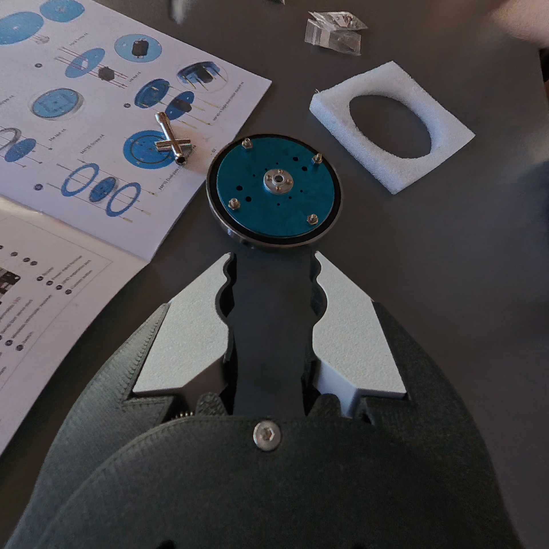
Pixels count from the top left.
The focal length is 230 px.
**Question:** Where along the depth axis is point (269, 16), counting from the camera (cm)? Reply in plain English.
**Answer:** The z-distance from the camera to point (269, 16) is 26.0 centimeters.

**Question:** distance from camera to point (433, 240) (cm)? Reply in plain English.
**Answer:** The distance between the lens and point (433, 240) is 19.3 centimeters.

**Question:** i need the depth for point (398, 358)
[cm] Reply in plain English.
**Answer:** Point (398, 358) lies at roughly 7.0 centimeters from the camera.

